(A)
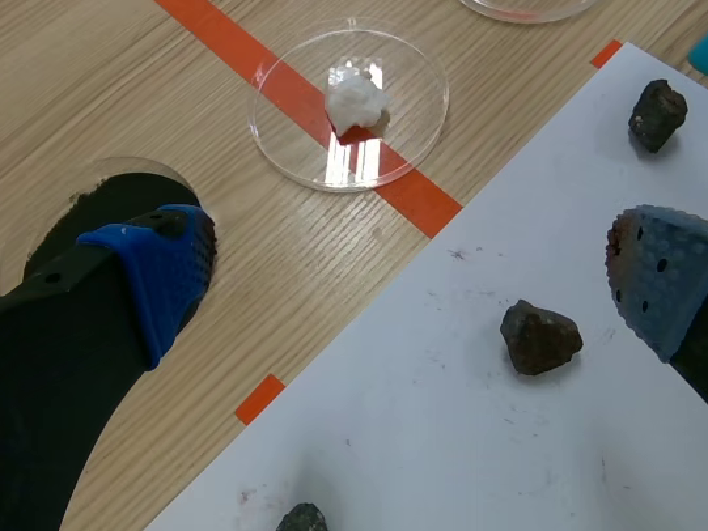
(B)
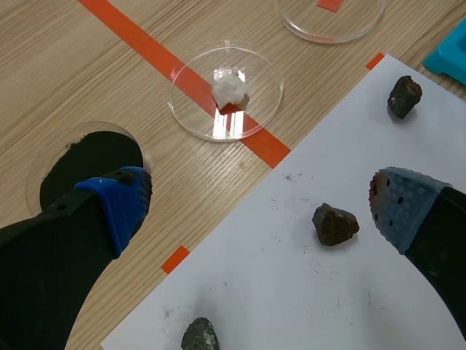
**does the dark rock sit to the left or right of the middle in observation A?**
right

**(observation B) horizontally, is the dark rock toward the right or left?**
right

